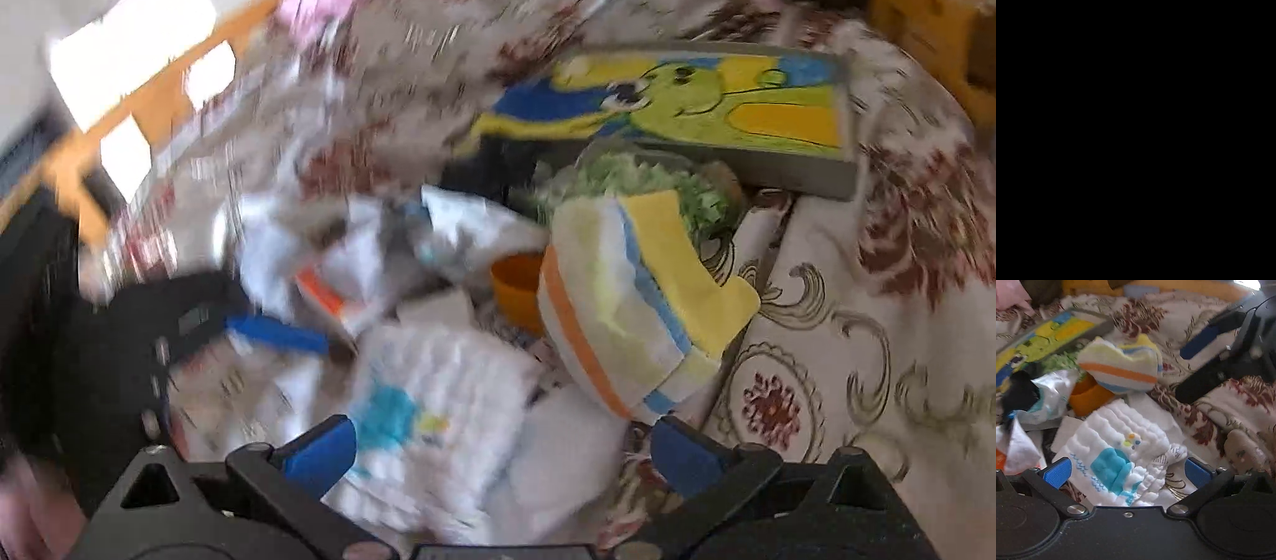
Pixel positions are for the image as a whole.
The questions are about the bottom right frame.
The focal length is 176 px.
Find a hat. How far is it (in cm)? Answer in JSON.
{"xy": [1121, 367], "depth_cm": 22.0}
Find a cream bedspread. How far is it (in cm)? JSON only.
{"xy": [1220, 407], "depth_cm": 23.3}
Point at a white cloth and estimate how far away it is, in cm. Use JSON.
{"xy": [1119, 461], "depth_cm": 18.4}
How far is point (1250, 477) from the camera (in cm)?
7.4
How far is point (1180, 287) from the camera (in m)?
0.408
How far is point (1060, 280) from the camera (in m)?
0.559
